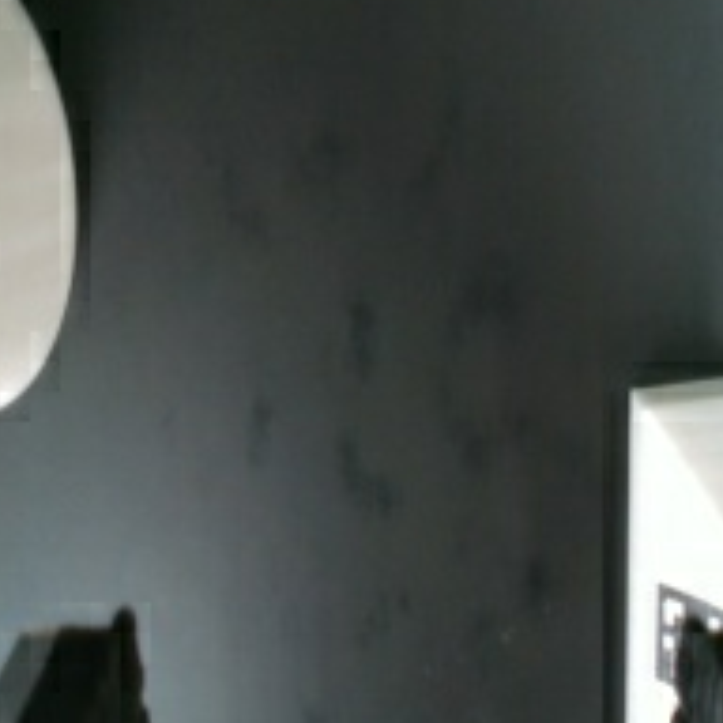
How far away from the viewer does the spot at pixel (156, 126) sit?
1. 18.4 cm
2. 27.6 cm
Answer:
1.
How far off is the spot at pixel (657, 303) from whoever took this picture?
1. 32.4 cm
2. 18.9 cm
3. 55.7 cm
Answer:
2.
Give me the depth of the spot at pixel (540, 58).
1. 104.3 cm
2. 17.9 cm
3. 57.9 cm
4. 32.2 cm
Answer:
2.
